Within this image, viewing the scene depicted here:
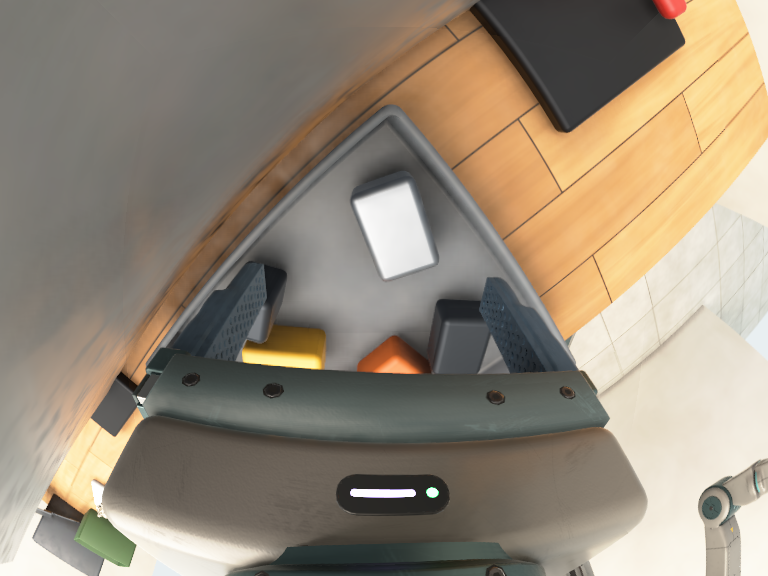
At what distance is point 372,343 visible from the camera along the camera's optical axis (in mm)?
403

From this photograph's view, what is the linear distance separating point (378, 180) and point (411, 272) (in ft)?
0.297

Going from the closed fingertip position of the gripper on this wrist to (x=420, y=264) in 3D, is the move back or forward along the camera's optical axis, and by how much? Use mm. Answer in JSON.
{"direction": "forward", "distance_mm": 139}

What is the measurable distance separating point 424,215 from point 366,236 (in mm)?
54

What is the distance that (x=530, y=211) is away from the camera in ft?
1.119

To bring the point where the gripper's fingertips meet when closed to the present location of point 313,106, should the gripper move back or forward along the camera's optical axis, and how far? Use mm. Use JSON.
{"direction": "forward", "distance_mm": 26}

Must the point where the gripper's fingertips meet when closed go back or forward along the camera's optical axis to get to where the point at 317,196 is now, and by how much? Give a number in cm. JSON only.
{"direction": "forward", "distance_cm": 15.4}

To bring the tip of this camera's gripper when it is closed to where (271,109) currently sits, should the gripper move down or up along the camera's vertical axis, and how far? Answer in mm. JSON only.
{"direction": "up", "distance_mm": 76}

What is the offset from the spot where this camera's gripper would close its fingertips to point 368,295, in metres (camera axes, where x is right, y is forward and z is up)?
(-0.013, 0.208, -0.009)

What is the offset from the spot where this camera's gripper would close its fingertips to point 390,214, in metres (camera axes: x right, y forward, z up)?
(0.010, 0.116, 0.062)

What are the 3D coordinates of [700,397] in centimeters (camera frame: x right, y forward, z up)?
(162.2, 108.8, -56.1)

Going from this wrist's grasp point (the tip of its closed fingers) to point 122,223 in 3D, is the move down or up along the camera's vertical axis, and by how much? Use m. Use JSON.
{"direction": "up", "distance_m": 0.019}

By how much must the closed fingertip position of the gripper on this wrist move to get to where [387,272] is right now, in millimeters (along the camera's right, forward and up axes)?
(7, 141, 14)

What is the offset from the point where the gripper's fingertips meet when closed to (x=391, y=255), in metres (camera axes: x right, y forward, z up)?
(0.011, 0.133, 0.029)

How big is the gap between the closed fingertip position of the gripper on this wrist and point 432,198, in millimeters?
191

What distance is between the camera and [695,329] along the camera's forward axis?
4.342ft

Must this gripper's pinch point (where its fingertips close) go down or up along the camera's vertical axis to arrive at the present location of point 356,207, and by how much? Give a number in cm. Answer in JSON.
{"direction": "up", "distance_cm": 6.8}

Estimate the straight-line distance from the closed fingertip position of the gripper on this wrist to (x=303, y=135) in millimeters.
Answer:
189

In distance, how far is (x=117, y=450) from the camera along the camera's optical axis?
0.547 metres

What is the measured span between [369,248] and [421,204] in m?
0.061
